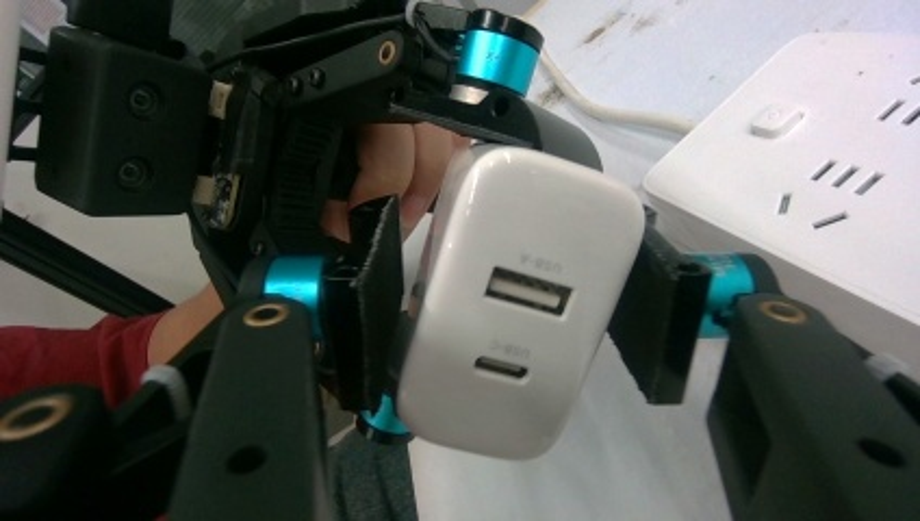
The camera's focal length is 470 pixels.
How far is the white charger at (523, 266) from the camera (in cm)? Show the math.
True span ≈ 5.7 cm
Edge pixels: (463, 448), (560, 159)
Span in pixels = √((560 - 463)² + (448 - 159)²) = 305 px
Depth = focal length × true span / span in pixels = 470 × 5.7 / 305 = 8.8 cm
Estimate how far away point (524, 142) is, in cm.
12.5
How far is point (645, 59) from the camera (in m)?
0.29
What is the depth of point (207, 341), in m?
0.08
